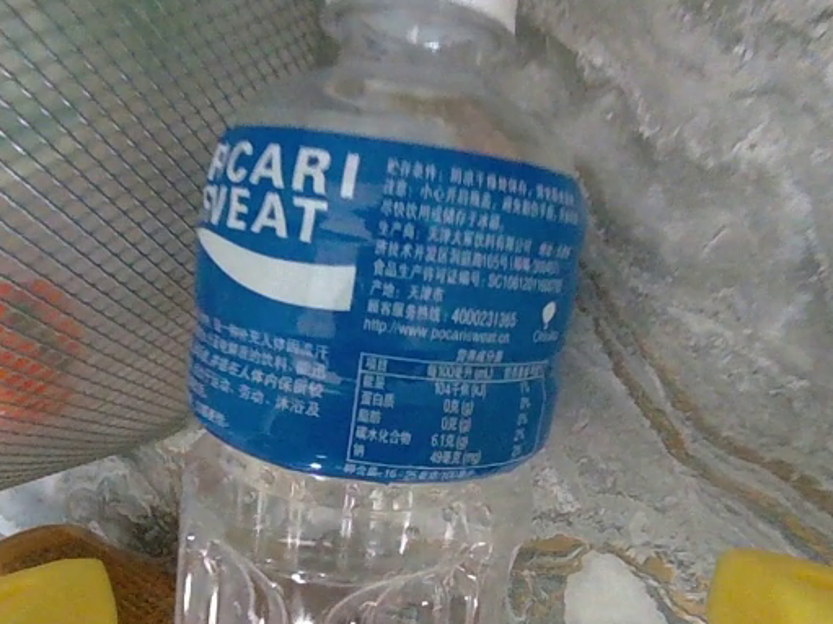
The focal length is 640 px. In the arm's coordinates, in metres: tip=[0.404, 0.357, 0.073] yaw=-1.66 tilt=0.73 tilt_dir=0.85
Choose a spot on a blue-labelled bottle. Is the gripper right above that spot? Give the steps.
Blue-labelled bottle: at (385, 298)
Going straight down, the gripper lands at: (427, 577)
Offset right in the picture ≈ 0.004 m
Offset up in the picture ≈ 0.043 m
Picture right, in the arm's axes = (cos(yaw), sin(yaw)) = (cos(-1.66), sin(-1.66)) = (-0.089, -0.996)
Picture up, in the arm's axes = (-sin(yaw), cos(yaw)) = (0.996, -0.089)
Move = offset right × picture right + offset up × picture up = 0.004 × (-0.089, -0.996) + 0.043 × (0.996, -0.089) = (0.042, -0.008) m
Target = tip + move = (0.404, 0.357) + (0.042, -0.008) = (0.446, 0.349) m
Length of the move = √(0.042² + (-0.008)²) = 0.043 m
Lined up (within 0.02 m)? 0.043 ≥ 0.02, so no
